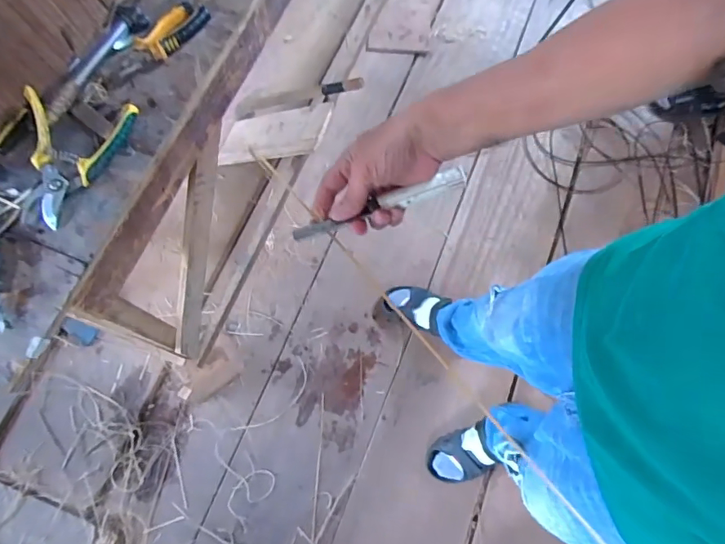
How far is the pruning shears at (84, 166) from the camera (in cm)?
60.5
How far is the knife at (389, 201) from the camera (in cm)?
48.4
